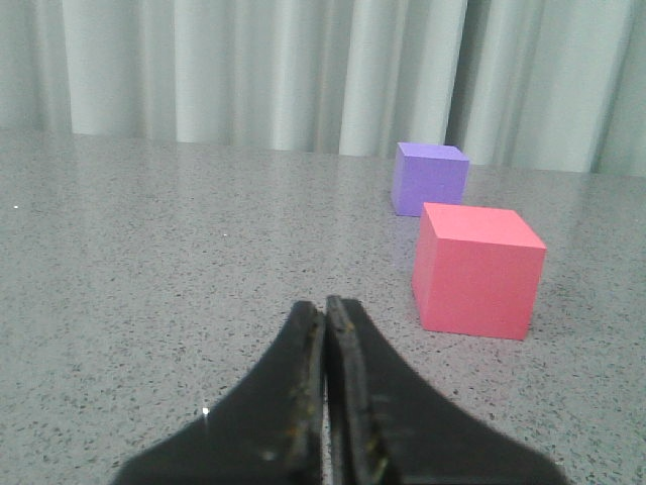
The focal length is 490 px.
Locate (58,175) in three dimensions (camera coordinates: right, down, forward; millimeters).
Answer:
(-275, -46, 517)

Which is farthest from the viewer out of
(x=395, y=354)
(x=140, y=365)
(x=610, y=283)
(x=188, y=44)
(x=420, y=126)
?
(x=420, y=126)

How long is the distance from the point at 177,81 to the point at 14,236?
353 millimetres

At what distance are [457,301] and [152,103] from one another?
56.9 centimetres

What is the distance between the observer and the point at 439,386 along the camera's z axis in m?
0.248

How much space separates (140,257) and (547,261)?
31.6 centimetres

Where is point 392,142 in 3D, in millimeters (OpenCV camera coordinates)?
(99, -111, 717)

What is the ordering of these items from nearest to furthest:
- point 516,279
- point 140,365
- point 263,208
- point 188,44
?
point 140,365 < point 516,279 < point 263,208 < point 188,44

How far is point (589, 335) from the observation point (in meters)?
0.302

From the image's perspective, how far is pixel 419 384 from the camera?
0.263 ft

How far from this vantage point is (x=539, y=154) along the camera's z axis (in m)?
0.723

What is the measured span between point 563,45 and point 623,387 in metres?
0.548

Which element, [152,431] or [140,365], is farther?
[140,365]

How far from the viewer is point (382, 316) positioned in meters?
0.304

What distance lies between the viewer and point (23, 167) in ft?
1.753

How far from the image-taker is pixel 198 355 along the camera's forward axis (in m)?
0.257

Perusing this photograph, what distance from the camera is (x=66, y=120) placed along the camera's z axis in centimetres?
70.0

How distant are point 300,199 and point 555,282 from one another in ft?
0.804

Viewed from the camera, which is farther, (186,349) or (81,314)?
(81,314)

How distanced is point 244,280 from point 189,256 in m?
0.055

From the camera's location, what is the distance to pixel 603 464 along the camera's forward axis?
0.210m

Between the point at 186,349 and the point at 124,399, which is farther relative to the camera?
the point at 186,349

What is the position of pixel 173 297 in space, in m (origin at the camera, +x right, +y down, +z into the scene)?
(-0.094, 0.048, 0.308)
